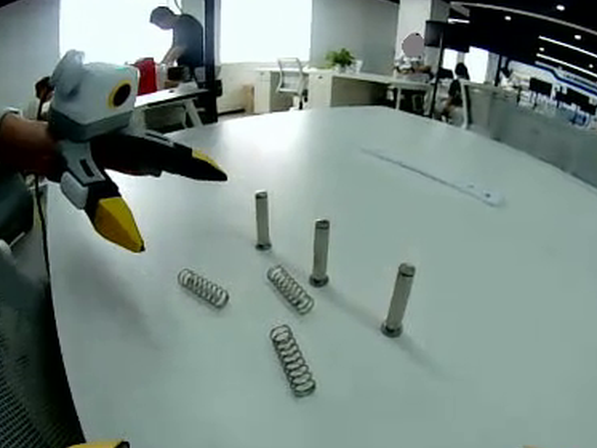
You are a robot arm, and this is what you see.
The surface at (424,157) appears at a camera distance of 66 cm.
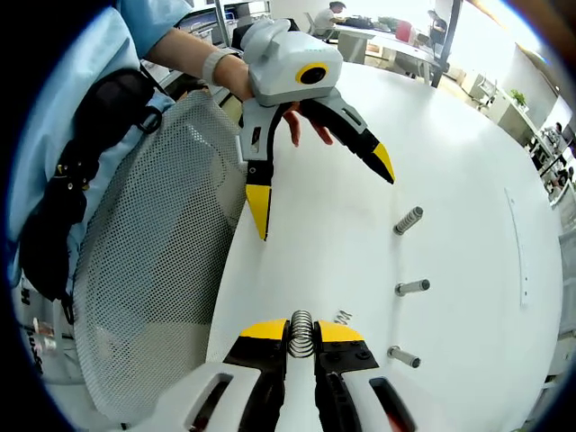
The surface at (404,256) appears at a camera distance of 22 cm.
